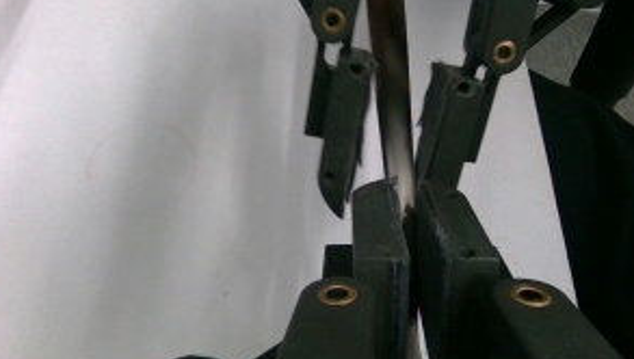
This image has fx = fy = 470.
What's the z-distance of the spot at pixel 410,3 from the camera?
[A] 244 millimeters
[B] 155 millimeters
A
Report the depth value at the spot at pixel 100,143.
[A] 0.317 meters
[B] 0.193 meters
B
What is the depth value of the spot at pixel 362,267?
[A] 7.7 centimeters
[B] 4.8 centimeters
A
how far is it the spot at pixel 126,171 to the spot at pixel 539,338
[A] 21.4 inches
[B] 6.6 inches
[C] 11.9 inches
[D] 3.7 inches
B
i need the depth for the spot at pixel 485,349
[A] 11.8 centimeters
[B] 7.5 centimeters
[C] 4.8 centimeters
B
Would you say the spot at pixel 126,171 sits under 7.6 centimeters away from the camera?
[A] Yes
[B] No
B
